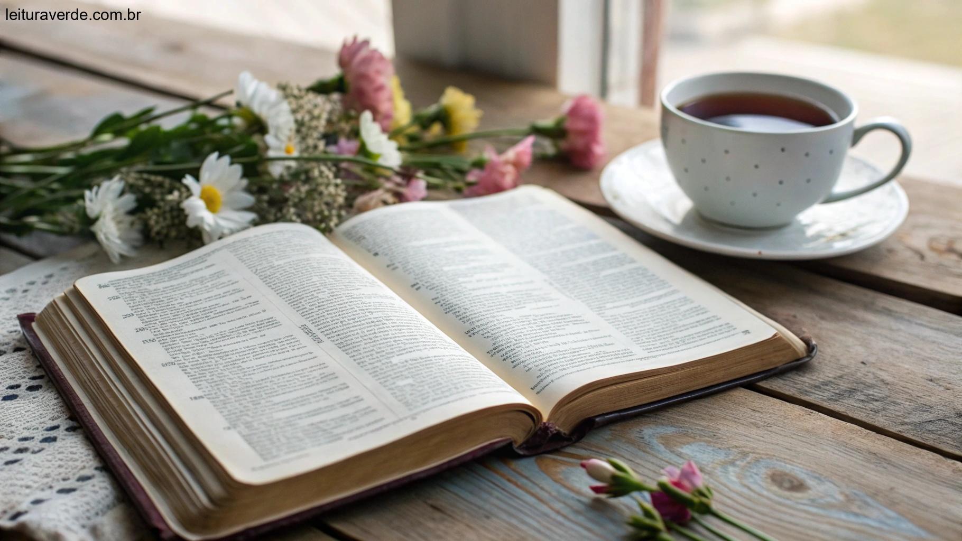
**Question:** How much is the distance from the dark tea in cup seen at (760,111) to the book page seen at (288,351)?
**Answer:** 28 cm

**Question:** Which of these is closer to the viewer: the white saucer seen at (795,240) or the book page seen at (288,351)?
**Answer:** the book page

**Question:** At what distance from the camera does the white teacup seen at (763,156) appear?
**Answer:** 62 cm

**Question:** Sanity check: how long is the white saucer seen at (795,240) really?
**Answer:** 15 cm

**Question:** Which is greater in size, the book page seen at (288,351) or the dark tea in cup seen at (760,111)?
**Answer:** the book page

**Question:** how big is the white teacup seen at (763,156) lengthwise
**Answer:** 12 cm

